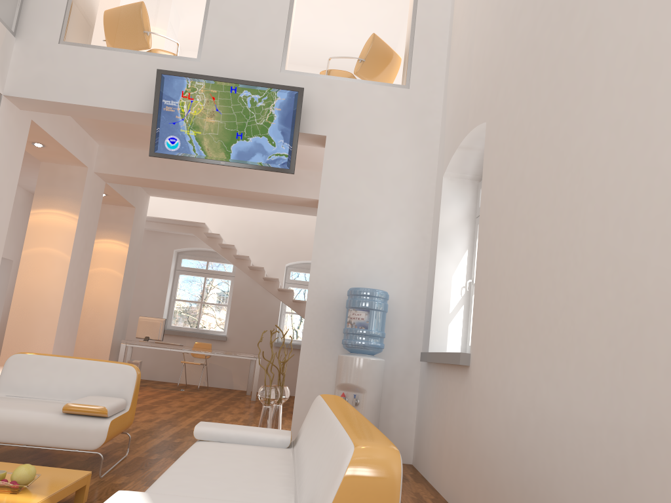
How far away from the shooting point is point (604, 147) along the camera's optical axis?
2298 millimetres

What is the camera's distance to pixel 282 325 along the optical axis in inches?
474

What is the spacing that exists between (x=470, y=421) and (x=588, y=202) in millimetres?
1783

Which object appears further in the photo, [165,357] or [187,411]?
[165,357]

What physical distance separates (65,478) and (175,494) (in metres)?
1.17

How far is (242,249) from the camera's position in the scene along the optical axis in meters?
11.9

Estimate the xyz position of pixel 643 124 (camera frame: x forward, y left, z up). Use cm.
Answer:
(203, -108, 44)

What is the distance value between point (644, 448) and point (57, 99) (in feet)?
18.7

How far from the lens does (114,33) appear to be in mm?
5805

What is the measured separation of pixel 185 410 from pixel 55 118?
3.84 meters

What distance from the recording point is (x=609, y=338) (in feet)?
6.85

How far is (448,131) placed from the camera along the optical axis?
5.39 m

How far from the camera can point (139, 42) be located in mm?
5806

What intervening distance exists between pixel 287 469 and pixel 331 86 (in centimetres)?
416

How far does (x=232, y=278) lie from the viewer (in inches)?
478

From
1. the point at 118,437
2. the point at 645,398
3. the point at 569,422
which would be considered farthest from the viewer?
the point at 118,437

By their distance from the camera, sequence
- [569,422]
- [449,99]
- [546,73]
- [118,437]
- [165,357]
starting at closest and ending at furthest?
[569,422], [546,73], [118,437], [449,99], [165,357]

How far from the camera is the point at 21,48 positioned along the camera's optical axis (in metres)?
5.71

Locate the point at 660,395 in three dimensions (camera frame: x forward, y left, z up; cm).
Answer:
(175, -98, -43)

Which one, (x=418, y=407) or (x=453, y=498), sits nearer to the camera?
(x=453, y=498)

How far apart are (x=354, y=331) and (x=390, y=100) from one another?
2.37 metres

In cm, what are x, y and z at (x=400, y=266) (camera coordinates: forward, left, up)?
(553, -61, -14)

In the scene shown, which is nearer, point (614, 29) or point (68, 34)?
point (614, 29)
